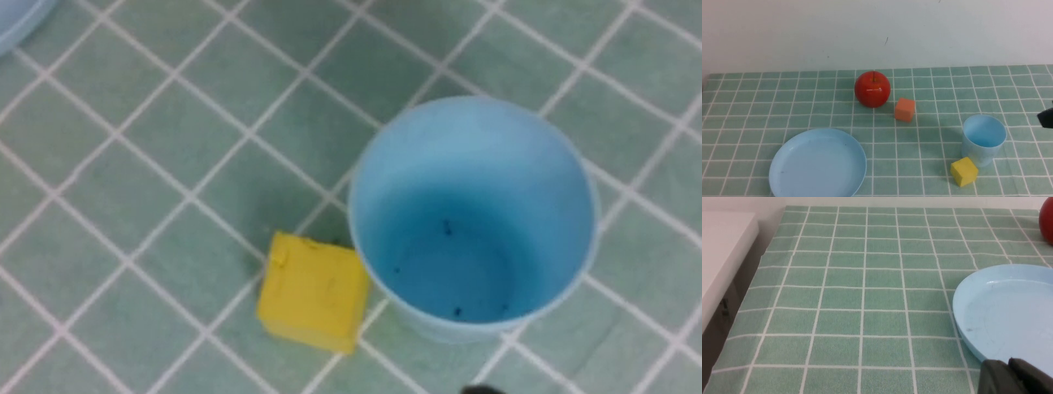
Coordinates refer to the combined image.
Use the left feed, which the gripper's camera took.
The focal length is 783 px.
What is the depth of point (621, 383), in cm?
33.4
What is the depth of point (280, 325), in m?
0.328
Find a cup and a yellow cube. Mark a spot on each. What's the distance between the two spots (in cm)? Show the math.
Cup: at (469, 217), depth ≈ 35.0 cm
Yellow cube: at (314, 291), depth ≈ 32.2 cm
Difference across the image ≈ 7.6 cm
Depth difference = 35.0 − 32.2 = 2.8 cm
Distance = √(difference across the image² + depth difference²) = √(7.6² + 2.8²) = 8.1 cm
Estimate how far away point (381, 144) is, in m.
0.293
